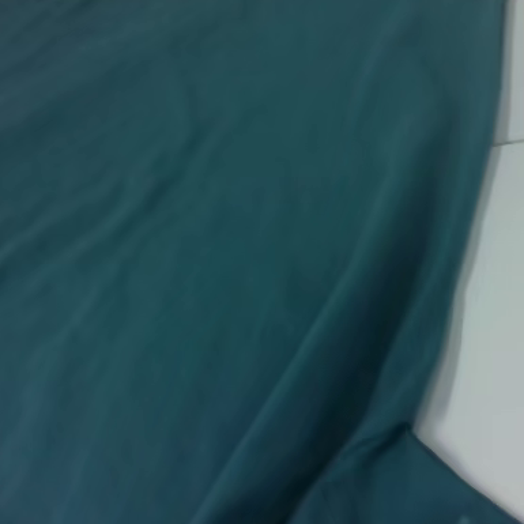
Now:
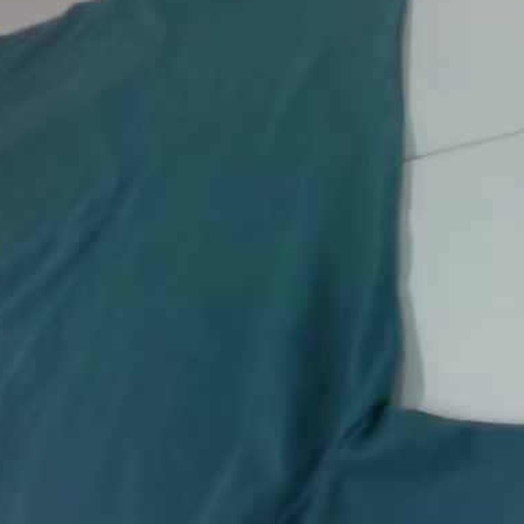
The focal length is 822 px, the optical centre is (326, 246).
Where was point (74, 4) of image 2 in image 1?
out of view
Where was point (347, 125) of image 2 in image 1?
[438, 100]
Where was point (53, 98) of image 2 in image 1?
[120, 41]
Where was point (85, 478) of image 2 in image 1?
[148, 447]
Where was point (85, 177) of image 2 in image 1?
[152, 128]
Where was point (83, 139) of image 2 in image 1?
[151, 87]
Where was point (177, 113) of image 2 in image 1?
[252, 69]
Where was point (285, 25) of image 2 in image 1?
out of view
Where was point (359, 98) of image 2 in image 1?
[452, 72]
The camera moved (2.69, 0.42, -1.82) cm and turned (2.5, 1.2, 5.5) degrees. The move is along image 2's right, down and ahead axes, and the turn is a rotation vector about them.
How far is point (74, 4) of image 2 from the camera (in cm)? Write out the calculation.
In image 1: out of view, so can't triangulate
Depth by eye ~ 64.1 cm
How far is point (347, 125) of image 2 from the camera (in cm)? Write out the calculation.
In image 1: (438, 100)
Lens distortion: small
Corrected for the turn = (438, 100) rotated by (-2.5, -1.2, -5.5) degrees = (407, 128)
Shift in x = 407 - 347 = 60 px
Pixels from centre = 407 - 326 = 81 px
Depth = (focal length * move right - pixels from centre * move ahead) / shift = (822 * 2.69 - 81 * (-1.82)) / 60 = (2211.18 - (-147.42)) / 60 = 2358.6 / 60 = 39.3 cm
